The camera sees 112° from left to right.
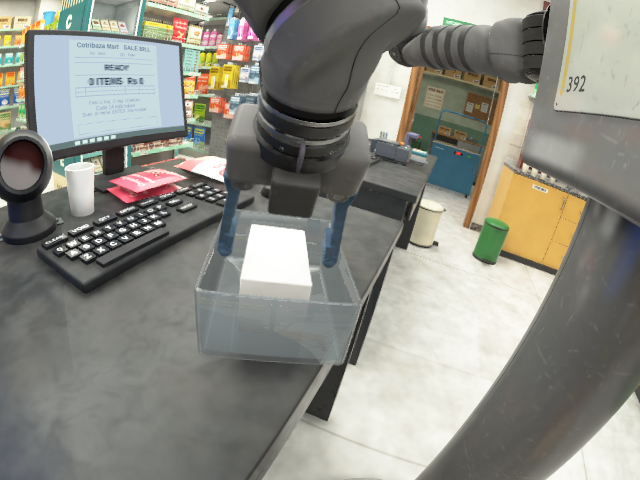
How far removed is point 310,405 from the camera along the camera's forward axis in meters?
1.09

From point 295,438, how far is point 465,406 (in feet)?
2.48

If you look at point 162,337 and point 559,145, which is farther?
point 162,337

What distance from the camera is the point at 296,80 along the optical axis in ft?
0.48

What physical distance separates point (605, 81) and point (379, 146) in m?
1.42

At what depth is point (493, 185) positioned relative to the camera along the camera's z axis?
3.25 metres

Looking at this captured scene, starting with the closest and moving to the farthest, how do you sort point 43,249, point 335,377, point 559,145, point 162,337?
point 559,145, point 162,337, point 43,249, point 335,377

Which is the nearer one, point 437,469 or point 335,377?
point 437,469

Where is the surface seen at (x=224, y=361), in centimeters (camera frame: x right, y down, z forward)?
(-9.3, 11.9, 29.7)

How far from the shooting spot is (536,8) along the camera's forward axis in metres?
2.36

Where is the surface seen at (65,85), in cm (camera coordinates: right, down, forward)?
(-54.2, -32.9, 49.6)

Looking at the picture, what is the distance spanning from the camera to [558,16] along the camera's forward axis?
23.6 centimetres

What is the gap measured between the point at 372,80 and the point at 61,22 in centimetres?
314.7

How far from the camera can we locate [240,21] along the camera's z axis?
9.887ft

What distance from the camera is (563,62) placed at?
23.3cm

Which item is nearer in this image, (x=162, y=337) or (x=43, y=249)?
(x=162, y=337)

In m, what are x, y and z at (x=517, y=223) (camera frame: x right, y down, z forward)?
(1.861, -0.155, 2.710)

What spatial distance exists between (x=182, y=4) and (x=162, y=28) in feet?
1.06

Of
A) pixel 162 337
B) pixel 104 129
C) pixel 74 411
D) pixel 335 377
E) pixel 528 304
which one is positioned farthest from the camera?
pixel 528 304

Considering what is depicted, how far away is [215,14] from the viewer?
3689 mm

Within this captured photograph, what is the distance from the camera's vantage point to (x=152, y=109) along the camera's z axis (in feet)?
2.42

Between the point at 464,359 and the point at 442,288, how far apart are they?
0.71m

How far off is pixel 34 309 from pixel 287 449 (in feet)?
3.11
